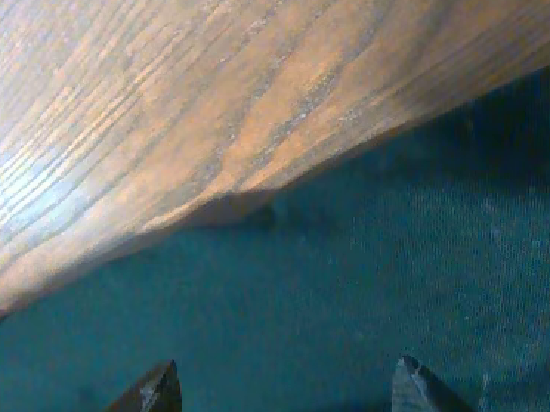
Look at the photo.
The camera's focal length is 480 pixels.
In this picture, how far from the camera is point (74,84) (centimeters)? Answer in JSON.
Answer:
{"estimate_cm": 28.9}
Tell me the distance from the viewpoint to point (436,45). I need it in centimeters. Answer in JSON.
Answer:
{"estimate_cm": 18.3}
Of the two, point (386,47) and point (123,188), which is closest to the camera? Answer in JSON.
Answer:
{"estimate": "point (386,47)"}
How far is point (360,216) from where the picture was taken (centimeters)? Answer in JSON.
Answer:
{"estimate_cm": 20.0}
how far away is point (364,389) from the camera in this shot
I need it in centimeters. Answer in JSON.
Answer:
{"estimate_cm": 20.0}
